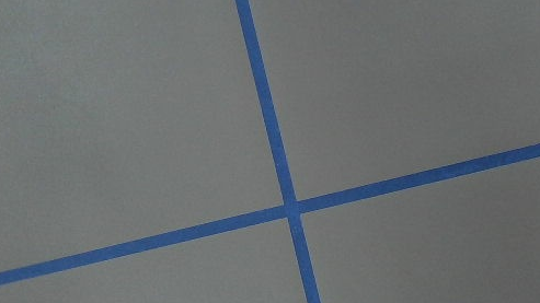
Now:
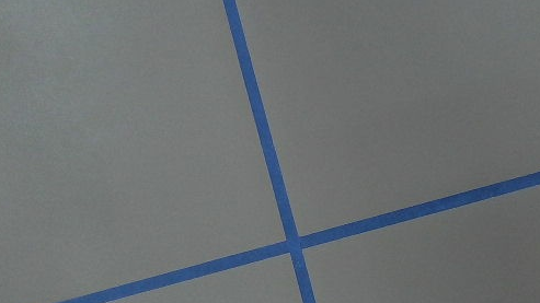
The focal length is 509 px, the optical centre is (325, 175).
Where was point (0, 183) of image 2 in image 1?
out of view
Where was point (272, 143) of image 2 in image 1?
[271, 103]
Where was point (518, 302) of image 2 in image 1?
[521, 275]
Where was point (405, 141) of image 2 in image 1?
[412, 105]
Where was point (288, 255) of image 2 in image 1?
[285, 220]
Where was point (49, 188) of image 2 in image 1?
[39, 143]
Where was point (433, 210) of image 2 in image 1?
[437, 178]
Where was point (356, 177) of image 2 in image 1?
[359, 141]
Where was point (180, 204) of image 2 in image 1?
[174, 163]
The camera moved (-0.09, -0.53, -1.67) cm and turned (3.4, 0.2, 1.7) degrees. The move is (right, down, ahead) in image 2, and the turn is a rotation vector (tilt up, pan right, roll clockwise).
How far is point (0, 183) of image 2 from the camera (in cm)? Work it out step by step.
Same point in image 1: out of view, so can't triangulate
Estimated depth ≈ 43.4 cm
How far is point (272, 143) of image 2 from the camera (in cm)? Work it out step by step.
Same point in image 1: (271, 103)
Lens distortion: small
Corrected for the turn = (271, 103) rotated by (-3.4, -0.2, -1.7) degrees = (268, 135)
Parallax in y = 135 - 143 = -8 px, too small to triangulate
Estimated depth ≈ 41.8 cm
